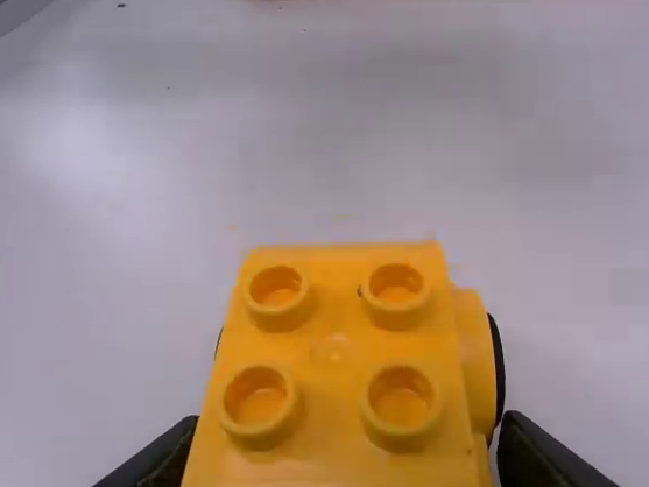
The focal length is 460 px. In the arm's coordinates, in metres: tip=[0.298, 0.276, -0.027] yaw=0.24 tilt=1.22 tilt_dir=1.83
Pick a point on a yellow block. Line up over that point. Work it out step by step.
Yellow block: pixel (345, 428)
Where the gripper would land: (354, 440)
Offset right in the image ≈ 0.001 m
Offset up in the image ≈ -0.016 m (measured in the arm's xy plane; from this camera angle, the point appears above the landing spot)
Image right, in the arm's axes = (cos(yaw), sin(yaw)) = (cos(0.24), sin(0.24)) = (0.971, 0.238)
Image up, in the arm's axes = (-sin(yaw), cos(yaw)) = (-0.238, 0.971)
Move = offset right × image right + offset up × image up = 0.001 × (0.971, 0.238) + (-0.016) × (-0.238, 0.971) = (0.005, -0.015) m
Target = tip + move = (0.298, 0.276) + (0.005, -0.015) = (0.303, 0.261) m
Length of the move = √(0.005² + (-0.015)²) = 0.016 m
Lined up already (within 0.02 m)? 0.016 < 0.02, so yes
